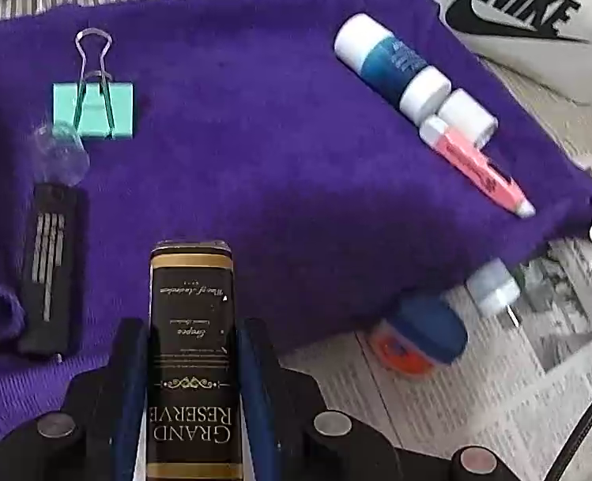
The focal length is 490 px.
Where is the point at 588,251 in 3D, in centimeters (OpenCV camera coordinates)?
(20.3, 1.1, 28.9)

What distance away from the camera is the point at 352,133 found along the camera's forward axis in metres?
0.277

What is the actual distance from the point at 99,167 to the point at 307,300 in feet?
0.381

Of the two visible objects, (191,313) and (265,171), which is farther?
(265,171)

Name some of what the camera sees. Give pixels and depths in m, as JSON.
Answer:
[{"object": "purple towel", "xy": [239, 167], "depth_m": 0.240}, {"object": "newspaper", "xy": [476, 419], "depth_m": 0.205}]

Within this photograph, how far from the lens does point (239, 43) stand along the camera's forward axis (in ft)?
0.952

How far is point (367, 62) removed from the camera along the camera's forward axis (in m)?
0.290

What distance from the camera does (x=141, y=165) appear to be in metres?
0.224

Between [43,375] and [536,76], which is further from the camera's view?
[536,76]

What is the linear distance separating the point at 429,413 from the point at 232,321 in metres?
0.124

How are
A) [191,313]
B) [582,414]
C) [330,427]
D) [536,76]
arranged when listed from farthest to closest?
1. [536,76]
2. [582,414]
3. [191,313]
4. [330,427]

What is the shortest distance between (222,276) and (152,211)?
0.099 metres

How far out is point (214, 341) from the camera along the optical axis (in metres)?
0.117

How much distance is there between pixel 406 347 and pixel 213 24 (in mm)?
217

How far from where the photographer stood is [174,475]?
0.100 metres

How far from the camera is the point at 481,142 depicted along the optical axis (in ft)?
0.957

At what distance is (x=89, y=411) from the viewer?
0.081m

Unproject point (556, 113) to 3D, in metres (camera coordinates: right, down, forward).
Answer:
(0.242, -0.107, 0.384)
